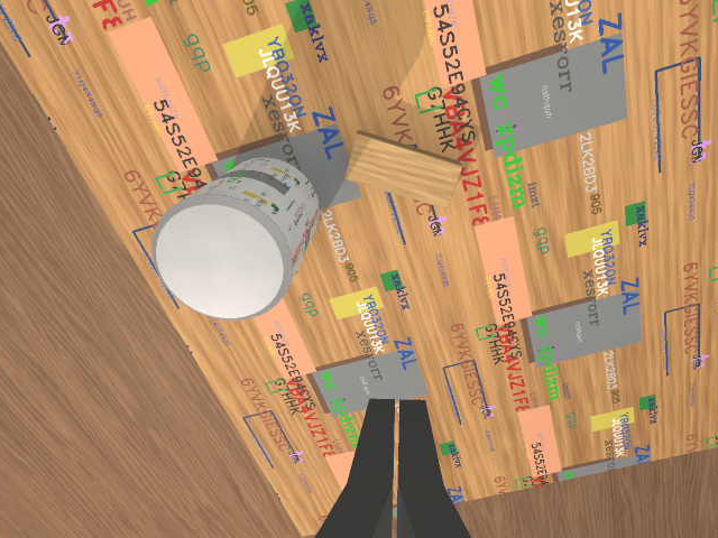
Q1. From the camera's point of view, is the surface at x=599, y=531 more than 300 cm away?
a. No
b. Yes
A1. a. No

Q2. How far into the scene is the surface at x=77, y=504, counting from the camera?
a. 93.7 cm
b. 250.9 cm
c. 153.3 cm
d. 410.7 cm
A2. c. 153.3 cm

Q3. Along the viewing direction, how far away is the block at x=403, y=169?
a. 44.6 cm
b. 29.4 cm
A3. b. 29.4 cm

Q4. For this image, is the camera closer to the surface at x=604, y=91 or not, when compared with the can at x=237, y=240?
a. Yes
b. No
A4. b. No

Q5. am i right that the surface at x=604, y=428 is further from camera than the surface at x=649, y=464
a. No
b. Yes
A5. a. No

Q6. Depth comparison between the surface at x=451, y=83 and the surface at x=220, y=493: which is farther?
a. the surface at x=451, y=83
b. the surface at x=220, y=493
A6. b. the surface at x=220, y=493

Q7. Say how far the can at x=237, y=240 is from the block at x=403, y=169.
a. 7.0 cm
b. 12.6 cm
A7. b. 12.6 cm

